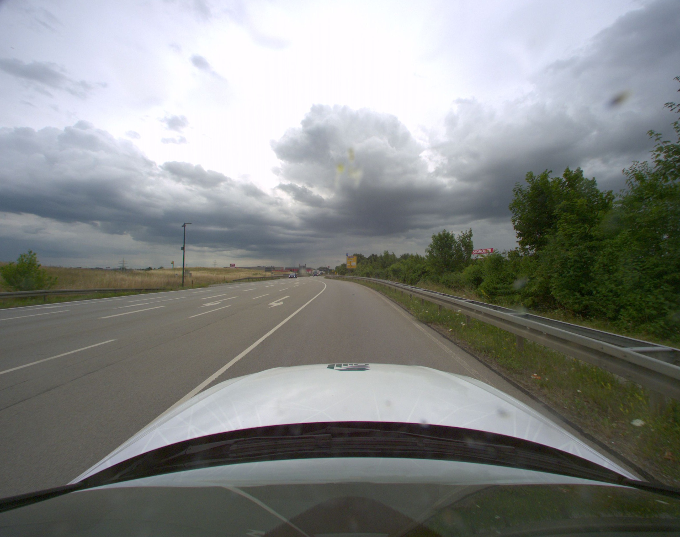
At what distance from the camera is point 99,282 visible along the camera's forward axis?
2298cm

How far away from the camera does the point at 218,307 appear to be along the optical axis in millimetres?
11461

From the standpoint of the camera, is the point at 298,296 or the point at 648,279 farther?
the point at 298,296

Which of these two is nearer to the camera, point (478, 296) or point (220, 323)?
point (220, 323)

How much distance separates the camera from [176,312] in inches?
395

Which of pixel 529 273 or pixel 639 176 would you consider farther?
pixel 529 273

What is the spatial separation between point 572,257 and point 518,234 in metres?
4.62

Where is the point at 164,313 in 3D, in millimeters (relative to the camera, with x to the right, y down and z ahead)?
(-7022, 1797, 9897)

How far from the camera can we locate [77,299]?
52.9ft

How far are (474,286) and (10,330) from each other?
1858cm

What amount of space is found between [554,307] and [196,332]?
40.0 ft

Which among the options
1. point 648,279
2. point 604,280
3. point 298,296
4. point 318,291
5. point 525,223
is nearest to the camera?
point 648,279

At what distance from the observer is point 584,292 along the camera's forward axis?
7875mm

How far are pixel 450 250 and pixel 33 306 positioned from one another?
1058 inches

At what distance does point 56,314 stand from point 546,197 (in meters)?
21.1

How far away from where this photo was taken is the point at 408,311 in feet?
30.5

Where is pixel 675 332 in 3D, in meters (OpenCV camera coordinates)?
(7.24, 1.41, 5.57)

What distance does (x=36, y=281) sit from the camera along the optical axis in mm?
16200

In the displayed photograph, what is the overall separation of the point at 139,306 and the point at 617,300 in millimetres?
18099

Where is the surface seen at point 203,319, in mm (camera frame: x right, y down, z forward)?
(-4745, 1728, 8534)

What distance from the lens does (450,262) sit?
72.0 ft

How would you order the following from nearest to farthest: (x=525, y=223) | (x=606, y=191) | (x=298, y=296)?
1. (x=606, y=191)
2. (x=525, y=223)
3. (x=298, y=296)

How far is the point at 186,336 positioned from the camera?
614cm
